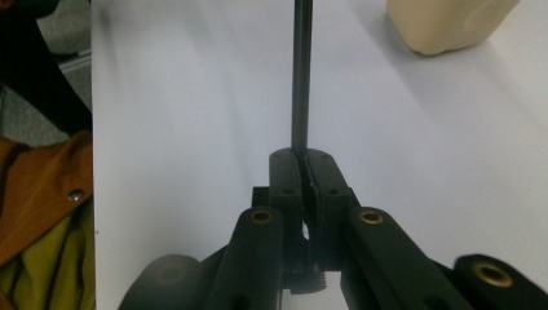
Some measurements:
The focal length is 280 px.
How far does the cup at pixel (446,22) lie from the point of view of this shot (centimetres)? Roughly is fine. Around 23 cm.
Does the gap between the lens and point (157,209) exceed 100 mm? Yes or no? yes
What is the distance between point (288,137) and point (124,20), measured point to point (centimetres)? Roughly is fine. Just about 25 cm.
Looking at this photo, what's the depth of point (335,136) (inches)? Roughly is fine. Somewhere near 10 in.
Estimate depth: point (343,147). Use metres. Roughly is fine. The depth is 0.24 m.
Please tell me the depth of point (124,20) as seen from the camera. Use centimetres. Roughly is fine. I'd say 33 cm.
